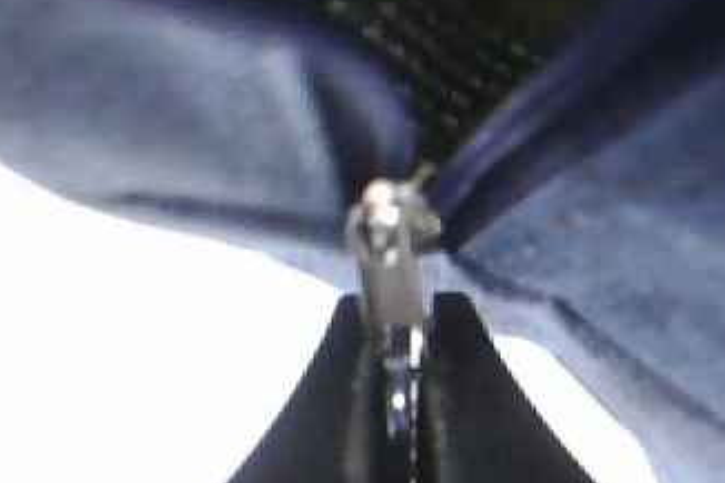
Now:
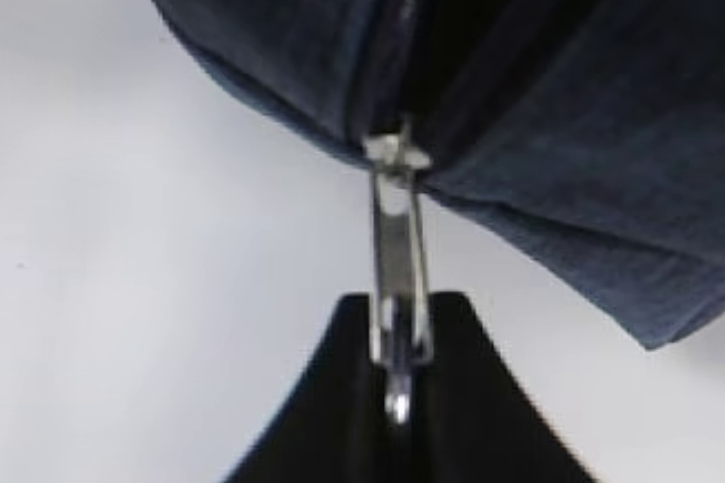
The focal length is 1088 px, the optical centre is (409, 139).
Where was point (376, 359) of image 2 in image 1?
on the gripper
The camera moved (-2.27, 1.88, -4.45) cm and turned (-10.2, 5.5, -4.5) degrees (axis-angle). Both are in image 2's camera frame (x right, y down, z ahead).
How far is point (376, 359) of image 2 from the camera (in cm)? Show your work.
Same point in image 1: it moves with the camera, so can't triangulate
Depth by eye: about 10.1 cm
